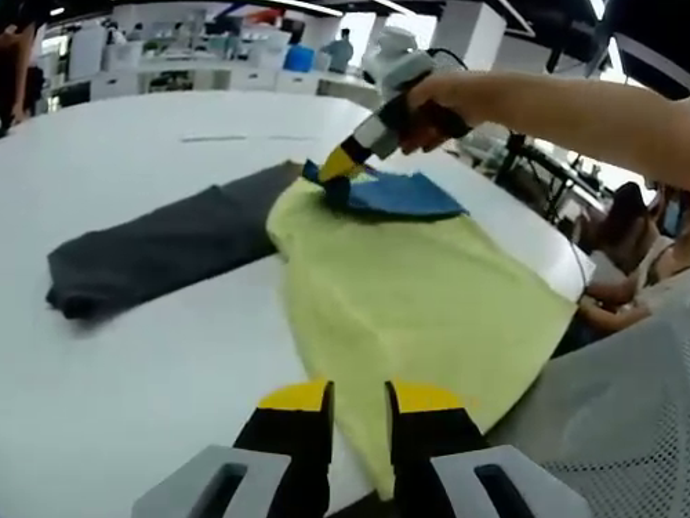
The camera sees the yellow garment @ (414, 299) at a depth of 27.2 cm.
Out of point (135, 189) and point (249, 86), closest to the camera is point (135, 189).
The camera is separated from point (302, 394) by 9.2 cm.
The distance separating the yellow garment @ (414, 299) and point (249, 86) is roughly 241.0 cm.
